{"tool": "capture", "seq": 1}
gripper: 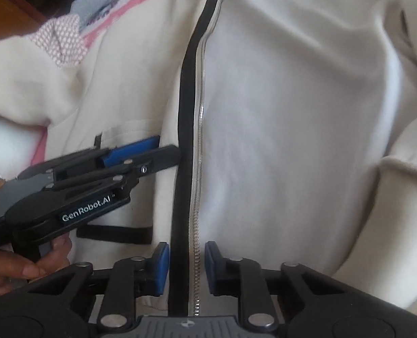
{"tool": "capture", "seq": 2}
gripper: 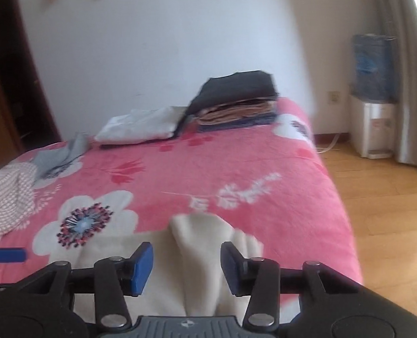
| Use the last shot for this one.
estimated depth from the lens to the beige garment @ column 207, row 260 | 24.8 cm |
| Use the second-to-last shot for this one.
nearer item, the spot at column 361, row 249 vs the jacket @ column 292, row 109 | The spot at column 361, row 249 |
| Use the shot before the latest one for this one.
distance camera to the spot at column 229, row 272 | 9.2 cm |
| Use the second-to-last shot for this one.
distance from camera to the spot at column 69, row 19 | 50.2 cm |
